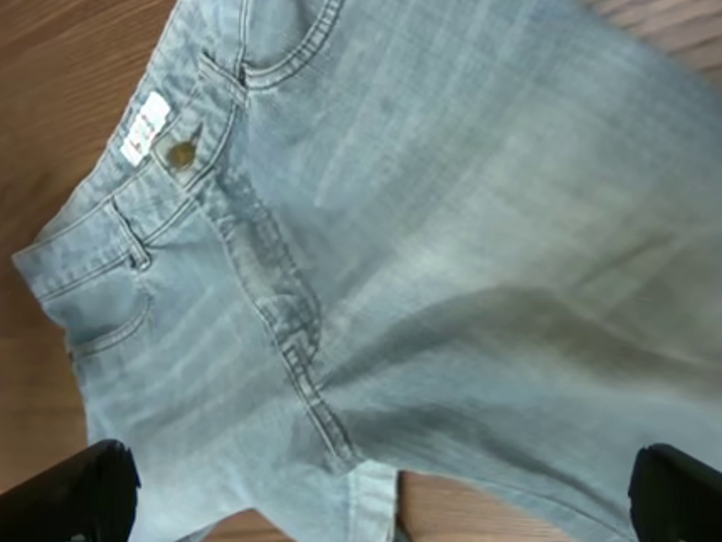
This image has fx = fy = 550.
Estimate the distance that separates point (300,490) and the brass button near (179,150).

roughly 24.2 centimeters

What is the depth value of point (517,423)?

roughly 30.2 centimeters

Could you estimate how far the brass button near (179,150) is from the camera?

roughly 35.3 centimeters

Is it the case that the small white label near (147,130) is closer to the camera than the faded light-blue denim shorts near (488,260)? (yes/no)

no

What distance separates point (493,175) from the camera?

roughly 27.2 centimeters

Which is farther out, point (546,352) or point (185,310)?

point (185,310)

